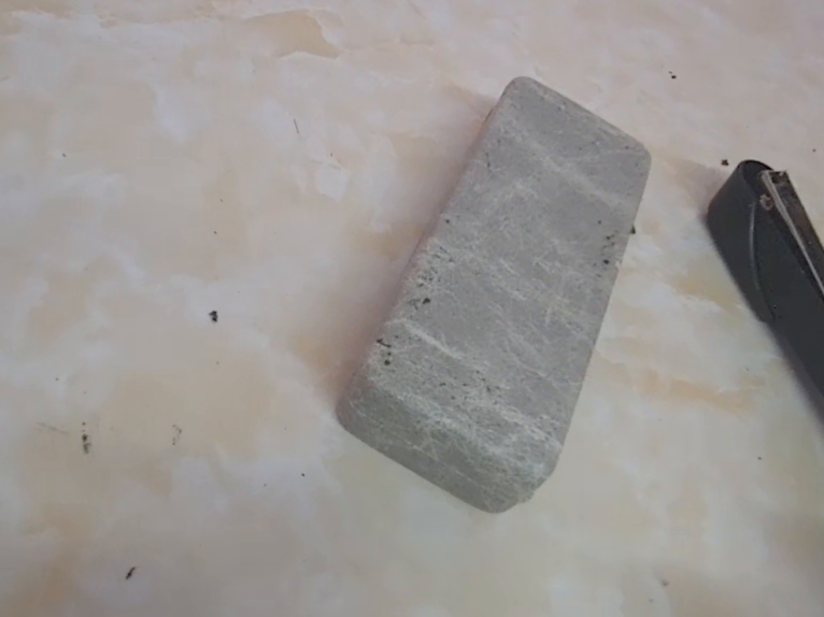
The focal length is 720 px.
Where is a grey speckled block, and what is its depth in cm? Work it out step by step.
Pixel: (459, 398)
Edge pixels: (416, 249), (595, 339)
Apparent size = √((595 - 416)² + (339 - 249)²) = 200 px
True size ≈ 6.5 cm
Depth = focal length · true size / apparent size = 720 · 6.5 / 200 = 23.4 cm
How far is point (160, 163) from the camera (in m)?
0.27
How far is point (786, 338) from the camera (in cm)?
30.1
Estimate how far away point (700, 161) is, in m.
0.35
